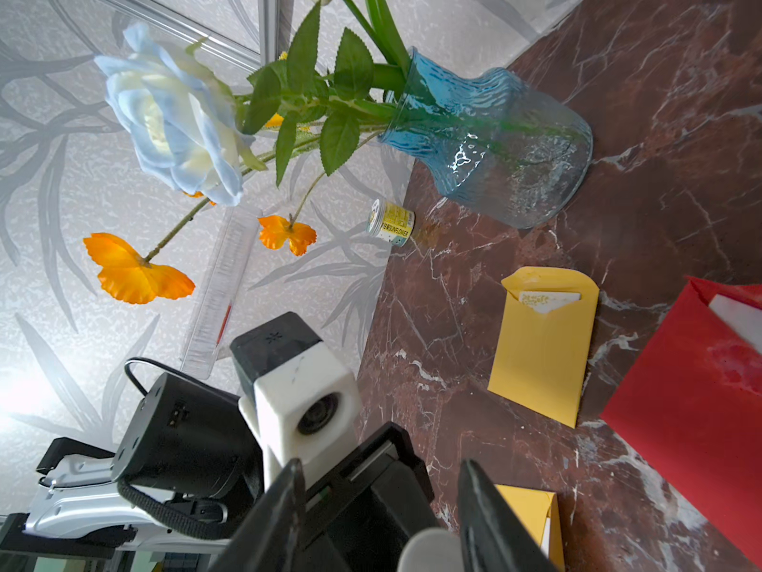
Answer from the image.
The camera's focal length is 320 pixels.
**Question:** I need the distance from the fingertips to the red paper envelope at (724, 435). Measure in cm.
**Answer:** About 21.5 cm straight-line.

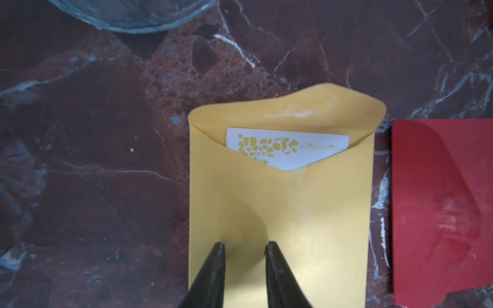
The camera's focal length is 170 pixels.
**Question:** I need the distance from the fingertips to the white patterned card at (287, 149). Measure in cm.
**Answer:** About 5.8 cm straight-line.

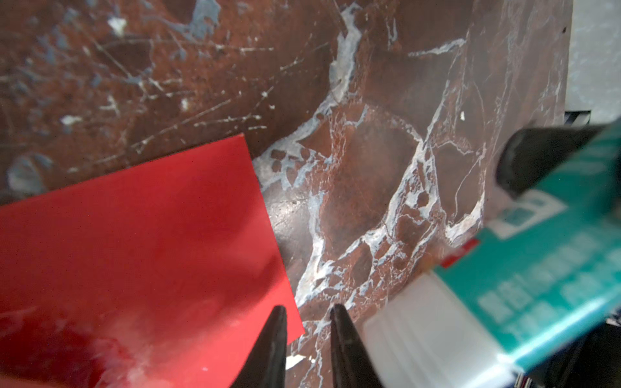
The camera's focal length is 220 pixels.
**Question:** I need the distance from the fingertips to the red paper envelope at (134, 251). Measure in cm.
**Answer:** About 7.2 cm straight-line.

